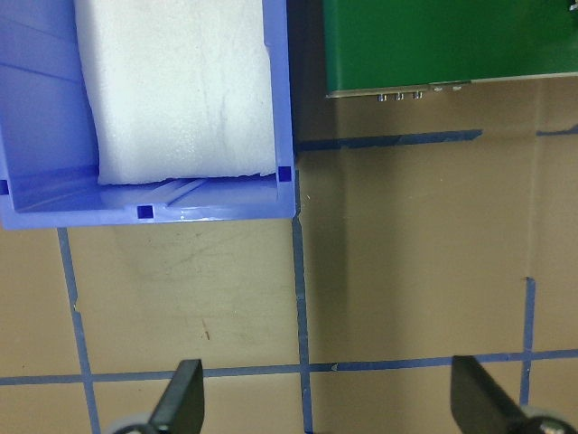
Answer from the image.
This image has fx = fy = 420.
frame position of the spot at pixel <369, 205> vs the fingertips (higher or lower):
higher
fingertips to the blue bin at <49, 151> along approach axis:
6.8 in
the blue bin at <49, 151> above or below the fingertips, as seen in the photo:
above
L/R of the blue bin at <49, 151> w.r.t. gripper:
left
